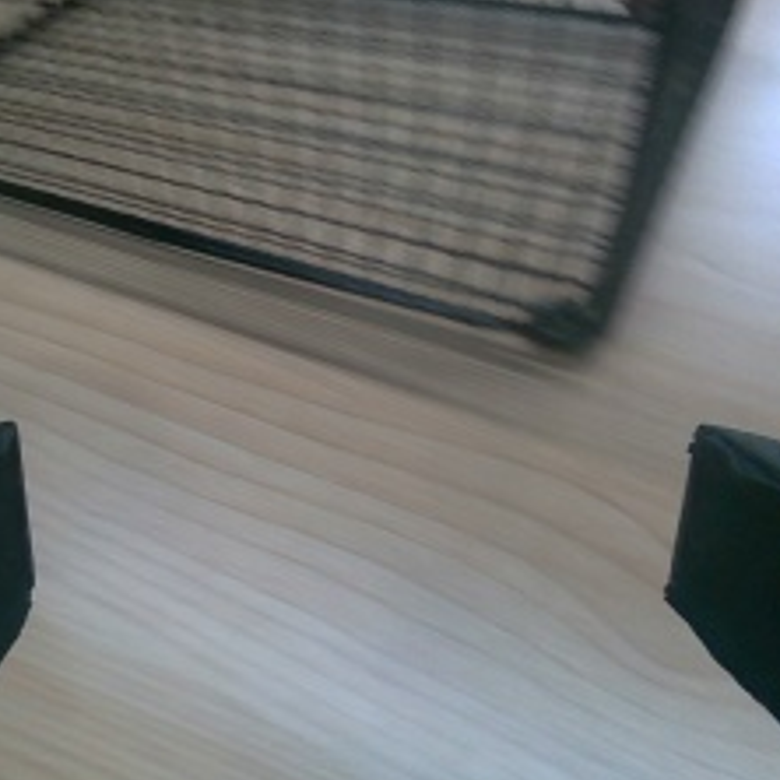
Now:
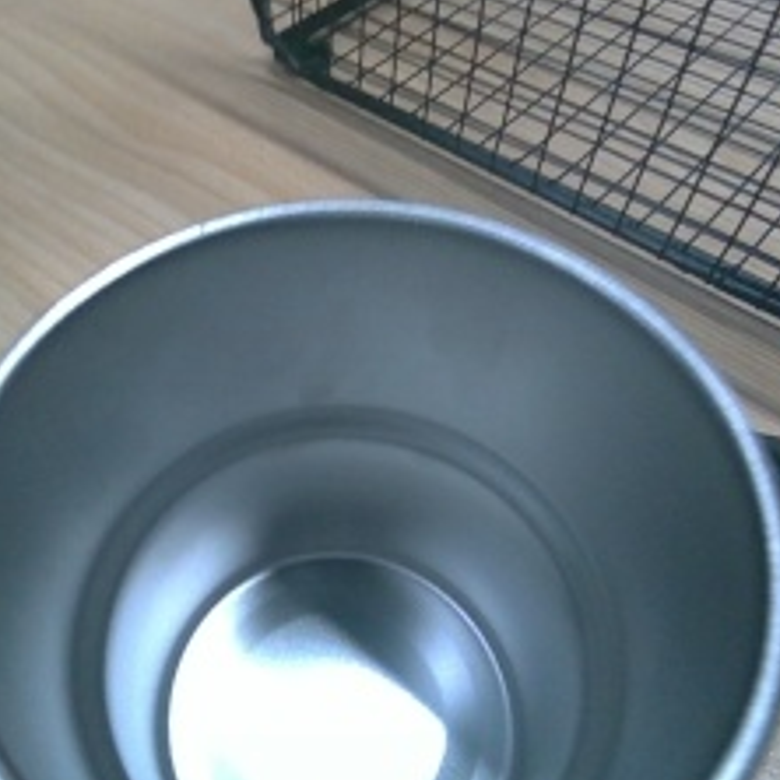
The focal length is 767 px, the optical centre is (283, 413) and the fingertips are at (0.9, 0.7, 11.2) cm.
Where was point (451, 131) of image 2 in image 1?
[32, 187]
